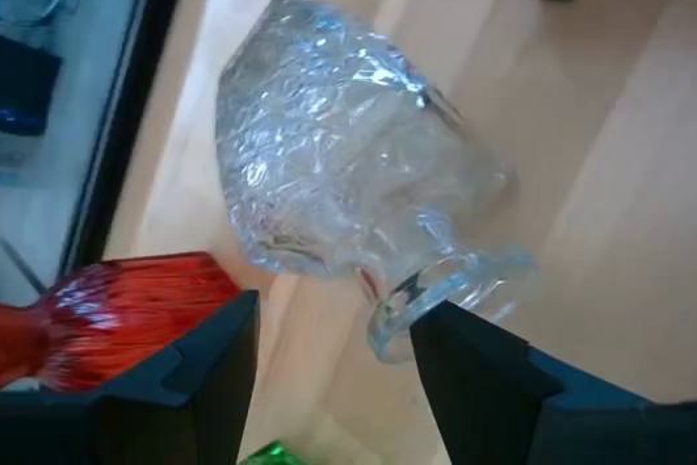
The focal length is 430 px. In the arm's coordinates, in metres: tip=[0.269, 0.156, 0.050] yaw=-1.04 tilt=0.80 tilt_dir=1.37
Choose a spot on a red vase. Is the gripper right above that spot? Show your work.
Red vase: pixel (127, 305)
Spot straight below the gripper: (422, 303)
Gap right in the image ≈ -0.103 m
Gap up in the image ≈ -0.001 m
Image right, in the arm's axes = (cos(yaw), sin(yaw)) = (cos(-1.04), sin(-1.04)) = (0.506, -0.862)
Image up, in the arm's axes = (-sin(yaw), cos(yaw)) = (0.862, 0.506)
Move = gap right · image right + gap up · image up = -0.103 · (0.506, -0.862) + (-0.001) · (0.862, 0.506) = (-0.053, 0.088) m
Target = tip + move = (0.269, 0.156) + (-0.053, 0.088) = (0.216, 0.244) m
Length of the move = √((-0.053)² + 0.088²) = 0.103 m
Lined up (within 0.02 m)? 0.103 ≥ 0.02, so no
